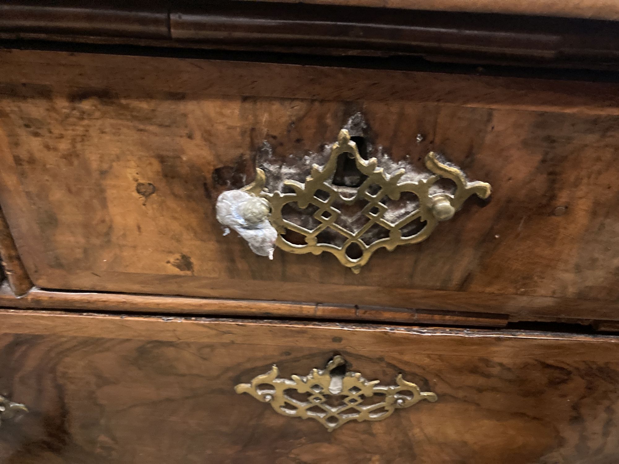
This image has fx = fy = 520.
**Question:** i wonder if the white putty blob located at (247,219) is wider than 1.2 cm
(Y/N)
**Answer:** Y

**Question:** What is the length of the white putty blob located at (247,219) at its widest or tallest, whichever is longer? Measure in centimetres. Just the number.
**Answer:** 3.2

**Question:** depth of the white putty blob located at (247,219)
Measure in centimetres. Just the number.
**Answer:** 21.5

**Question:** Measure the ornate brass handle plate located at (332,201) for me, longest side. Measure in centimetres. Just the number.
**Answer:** 11.2

